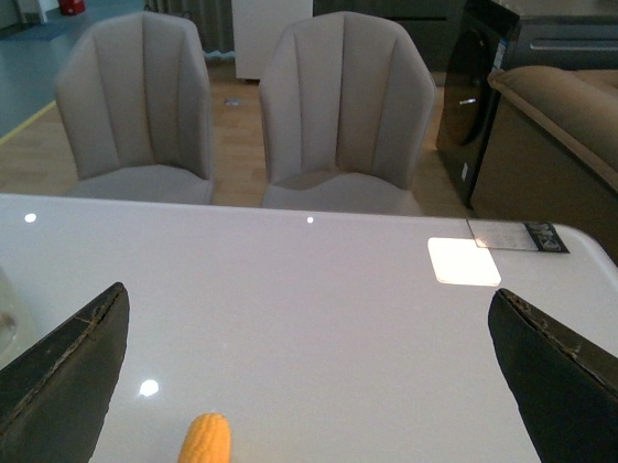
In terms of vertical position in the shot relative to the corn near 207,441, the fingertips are further up.
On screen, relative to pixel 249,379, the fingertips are higher.
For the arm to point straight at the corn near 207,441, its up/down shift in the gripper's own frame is 29.0 cm down.
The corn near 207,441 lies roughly 32.9 cm from the fingertips.
